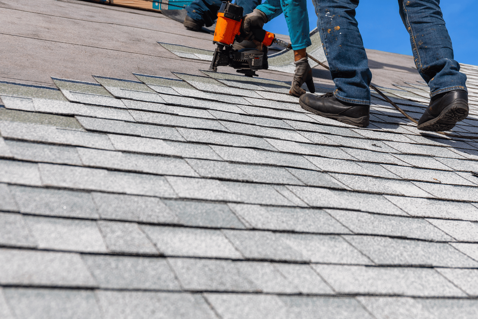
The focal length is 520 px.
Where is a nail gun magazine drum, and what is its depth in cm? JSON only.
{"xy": [249, 60], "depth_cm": 236.5}
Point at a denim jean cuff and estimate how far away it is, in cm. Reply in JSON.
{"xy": [351, 99], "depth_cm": 198.2}
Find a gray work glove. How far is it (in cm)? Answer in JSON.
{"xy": [302, 78], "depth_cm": 225.7}
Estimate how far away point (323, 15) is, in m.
2.020
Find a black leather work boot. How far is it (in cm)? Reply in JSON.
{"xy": [336, 109], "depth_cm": 200.2}
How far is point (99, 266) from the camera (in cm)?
107.4
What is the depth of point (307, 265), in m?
1.175
